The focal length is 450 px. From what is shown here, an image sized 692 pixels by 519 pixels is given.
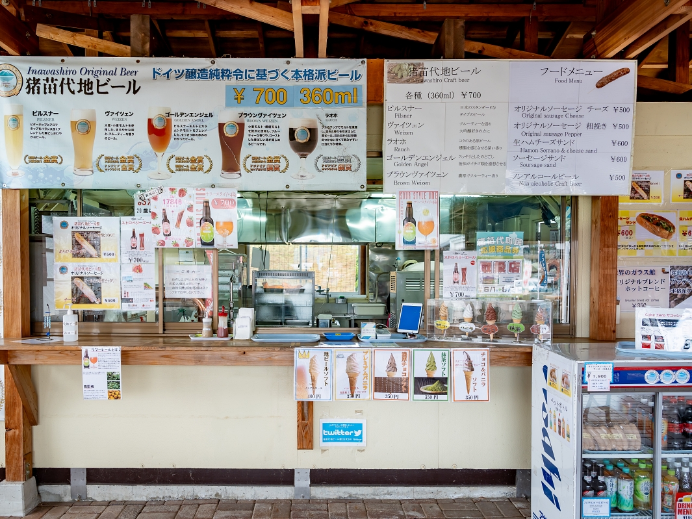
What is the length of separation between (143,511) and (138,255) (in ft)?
6.29

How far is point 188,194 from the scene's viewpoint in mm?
3450

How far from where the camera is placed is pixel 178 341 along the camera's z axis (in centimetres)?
337

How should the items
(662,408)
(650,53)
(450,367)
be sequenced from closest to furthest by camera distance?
(662,408)
(450,367)
(650,53)

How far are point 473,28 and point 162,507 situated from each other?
15.1ft

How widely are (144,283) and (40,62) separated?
5.84ft

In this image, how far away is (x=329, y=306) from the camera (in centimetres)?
591

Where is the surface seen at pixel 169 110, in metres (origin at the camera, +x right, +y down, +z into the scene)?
(-1.31, -1.11, 3.36)

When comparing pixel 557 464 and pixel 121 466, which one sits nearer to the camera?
pixel 557 464

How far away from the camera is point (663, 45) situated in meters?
4.05

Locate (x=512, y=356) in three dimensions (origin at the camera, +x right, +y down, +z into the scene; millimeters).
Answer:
(1190, 696, 3160)

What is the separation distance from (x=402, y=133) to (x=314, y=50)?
1.27 metres

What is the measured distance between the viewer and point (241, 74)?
3340 mm

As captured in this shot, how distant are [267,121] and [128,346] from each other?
1.89m

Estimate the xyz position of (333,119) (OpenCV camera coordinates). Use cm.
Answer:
(-9, -105, 336)

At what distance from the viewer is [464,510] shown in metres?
3.32

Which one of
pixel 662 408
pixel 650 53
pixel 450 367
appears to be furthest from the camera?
pixel 650 53

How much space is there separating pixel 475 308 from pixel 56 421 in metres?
3.38

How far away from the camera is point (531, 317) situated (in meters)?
3.36

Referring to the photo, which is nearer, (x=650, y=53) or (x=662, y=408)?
(x=662, y=408)

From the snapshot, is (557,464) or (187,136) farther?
(187,136)

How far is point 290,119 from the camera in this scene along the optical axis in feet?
11.0

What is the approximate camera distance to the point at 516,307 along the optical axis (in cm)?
339
